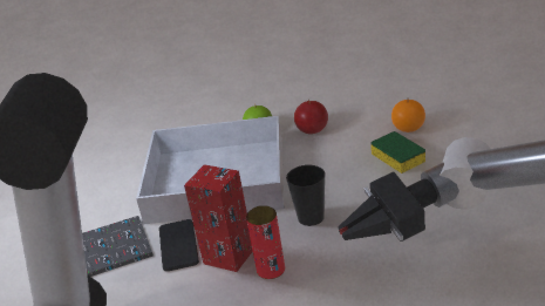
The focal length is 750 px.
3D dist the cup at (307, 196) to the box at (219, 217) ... 0.19 m
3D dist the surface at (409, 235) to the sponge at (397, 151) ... 0.35 m
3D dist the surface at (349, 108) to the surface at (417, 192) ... 0.59 m
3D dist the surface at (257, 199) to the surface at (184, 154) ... 0.31 m
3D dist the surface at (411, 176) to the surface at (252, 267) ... 0.41 m
